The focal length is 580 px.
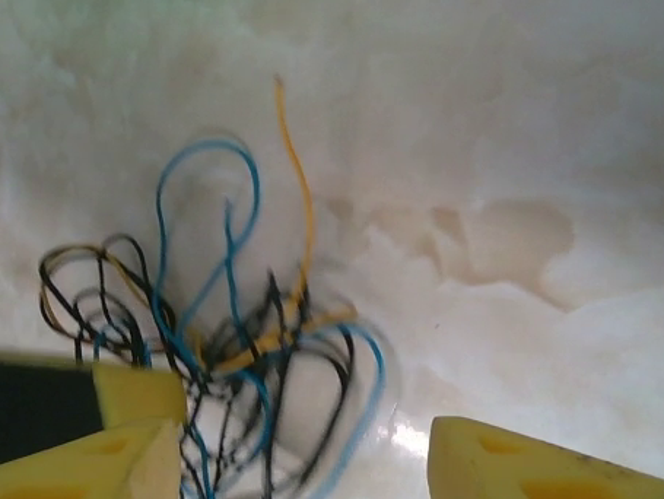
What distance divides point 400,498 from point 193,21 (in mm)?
188

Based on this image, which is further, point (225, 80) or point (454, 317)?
point (225, 80)

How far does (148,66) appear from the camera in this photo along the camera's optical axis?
237mm

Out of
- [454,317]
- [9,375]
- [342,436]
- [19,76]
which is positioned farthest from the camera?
[19,76]

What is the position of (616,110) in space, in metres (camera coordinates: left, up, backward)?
(-0.070, 0.034, -0.143)

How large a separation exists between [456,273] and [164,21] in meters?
0.16

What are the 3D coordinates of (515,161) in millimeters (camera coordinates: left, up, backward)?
(-50, 24, -157)

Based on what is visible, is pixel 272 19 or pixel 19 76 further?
pixel 19 76

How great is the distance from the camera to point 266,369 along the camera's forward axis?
0.680ft

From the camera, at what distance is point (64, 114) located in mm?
272

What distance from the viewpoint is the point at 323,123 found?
19.0 centimetres

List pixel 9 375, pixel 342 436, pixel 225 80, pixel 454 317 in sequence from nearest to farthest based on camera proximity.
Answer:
pixel 9 375, pixel 454 317, pixel 342 436, pixel 225 80

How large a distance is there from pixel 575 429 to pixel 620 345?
25 mm

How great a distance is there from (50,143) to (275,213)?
15.0 centimetres

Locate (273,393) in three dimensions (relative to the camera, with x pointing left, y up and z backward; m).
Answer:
(0.021, -0.051, -0.207)

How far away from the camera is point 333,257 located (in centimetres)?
19.1

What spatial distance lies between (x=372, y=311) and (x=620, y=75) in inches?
3.74

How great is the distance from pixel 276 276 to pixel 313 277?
0.02 meters

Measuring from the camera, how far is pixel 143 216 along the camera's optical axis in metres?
0.24

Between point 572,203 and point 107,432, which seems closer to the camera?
point 107,432

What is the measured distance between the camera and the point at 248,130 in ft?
0.68

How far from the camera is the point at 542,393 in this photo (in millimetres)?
157

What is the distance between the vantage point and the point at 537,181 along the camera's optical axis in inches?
6.08
